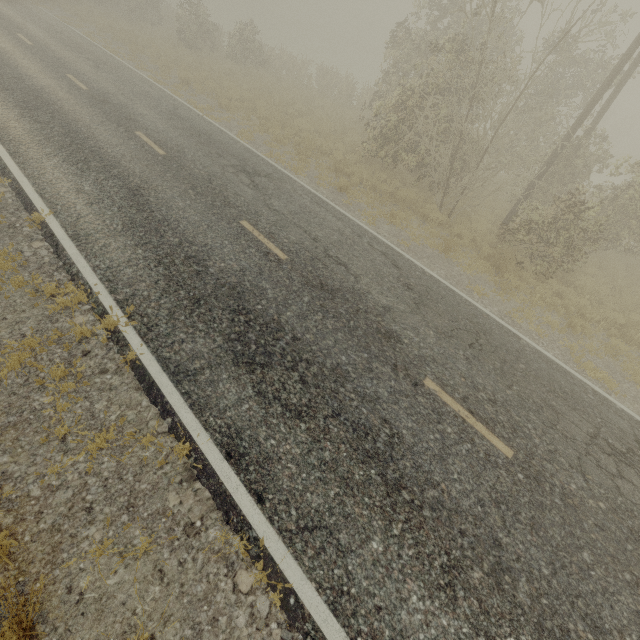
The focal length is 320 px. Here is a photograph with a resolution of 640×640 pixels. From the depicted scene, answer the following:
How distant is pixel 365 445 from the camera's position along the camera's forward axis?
4742 mm

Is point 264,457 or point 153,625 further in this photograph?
point 264,457

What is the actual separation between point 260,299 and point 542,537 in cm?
578

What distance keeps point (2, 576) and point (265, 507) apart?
2.57 meters

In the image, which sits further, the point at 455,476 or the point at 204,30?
the point at 204,30

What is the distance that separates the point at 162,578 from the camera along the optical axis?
133 inches

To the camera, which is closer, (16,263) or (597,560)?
(597,560)

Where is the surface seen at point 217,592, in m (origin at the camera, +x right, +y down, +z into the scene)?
(-1.09, 2.91, 3.42)

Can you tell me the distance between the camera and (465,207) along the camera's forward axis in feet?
37.3

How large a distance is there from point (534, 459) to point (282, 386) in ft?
14.1

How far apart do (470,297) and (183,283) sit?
7.29 meters

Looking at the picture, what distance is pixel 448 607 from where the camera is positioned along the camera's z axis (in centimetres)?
363

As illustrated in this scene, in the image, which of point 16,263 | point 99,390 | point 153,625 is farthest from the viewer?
point 16,263

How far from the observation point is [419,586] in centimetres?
371

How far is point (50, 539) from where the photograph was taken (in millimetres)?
3389

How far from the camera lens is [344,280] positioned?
751 centimetres

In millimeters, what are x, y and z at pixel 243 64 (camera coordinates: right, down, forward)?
(-5715, -19088, 23906)

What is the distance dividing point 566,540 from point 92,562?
19.5ft

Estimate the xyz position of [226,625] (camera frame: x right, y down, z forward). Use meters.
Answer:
(-0.95, 3.11, 3.26)

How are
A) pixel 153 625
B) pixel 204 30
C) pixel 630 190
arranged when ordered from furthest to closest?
pixel 204 30
pixel 630 190
pixel 153 625

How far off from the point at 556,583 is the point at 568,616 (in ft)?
1.00

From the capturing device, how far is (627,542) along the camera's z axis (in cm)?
464

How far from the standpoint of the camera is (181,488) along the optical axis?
13.1 ft
